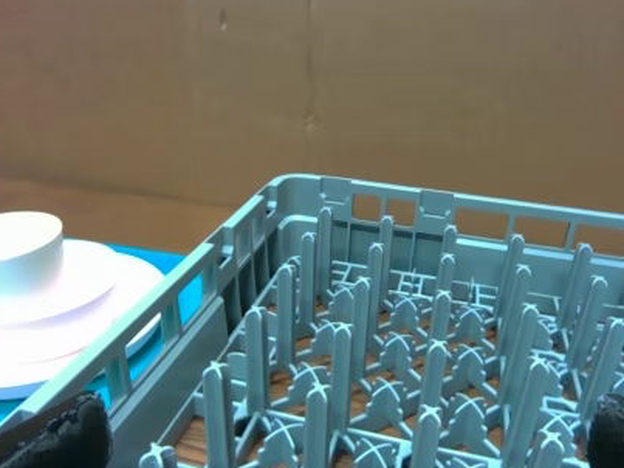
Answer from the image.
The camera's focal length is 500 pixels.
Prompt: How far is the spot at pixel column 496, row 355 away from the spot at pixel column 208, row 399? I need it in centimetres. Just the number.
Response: 21.8

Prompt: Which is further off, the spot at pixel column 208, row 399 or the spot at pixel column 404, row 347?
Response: spot at pixel column 404, row 347

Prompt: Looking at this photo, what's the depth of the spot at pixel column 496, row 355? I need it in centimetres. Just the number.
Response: 36.5

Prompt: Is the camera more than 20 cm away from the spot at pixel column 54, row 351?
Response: Yes

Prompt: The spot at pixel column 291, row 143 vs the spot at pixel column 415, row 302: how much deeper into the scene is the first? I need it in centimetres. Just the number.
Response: 17.6

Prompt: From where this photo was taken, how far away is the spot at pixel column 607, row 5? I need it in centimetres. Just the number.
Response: 47.0

